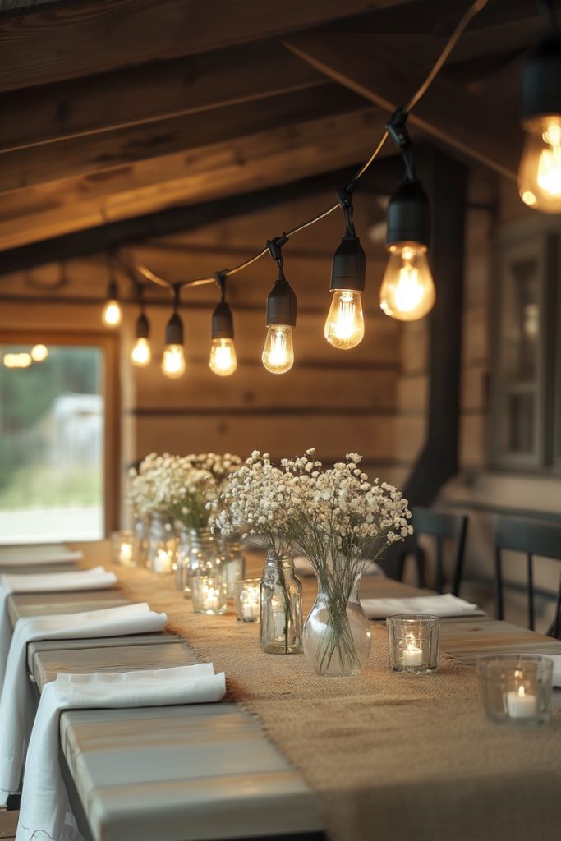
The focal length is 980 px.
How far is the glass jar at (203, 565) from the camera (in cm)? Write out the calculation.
Opposite edges: (191, 531), (191, 597)
Actual span ≈ 18.9 cm
Apparent span = 597 - 531 = 66 px
Distance from the camera = focal length * actual span / apparent span = 980 * 18.9 / 66 = 280.6 cm
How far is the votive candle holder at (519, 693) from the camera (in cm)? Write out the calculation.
Opposite edges: (480, 688), (553, 688)
Actual span ≈ 12.5 cm
Apparent span = 553 - 480 = 73 px
Distance from the camera = focal length * actual span / apparent span = 980 * 12.5 / 73 = 167.8 cm
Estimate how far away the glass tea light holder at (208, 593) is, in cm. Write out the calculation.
Opposite edges: (208, 575), (208, 615)
Actual span ≈ 10.9 cm
Apparent span = 615 - 575 = 40 px
Distance from the camera = focal length * actual span / apparent span = 980 * 10.9 / 40 = 267.1 cm
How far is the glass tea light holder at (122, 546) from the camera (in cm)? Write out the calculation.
Opposite edges: (122, 530), (122, 565)
Actual span ≈ 13.2 cm
Apparent span = 565 - 530 = 35 px
Distance from the camera = focal length * actual span / apparent span = 980 * 13.2 / 35 = 369.6 cm
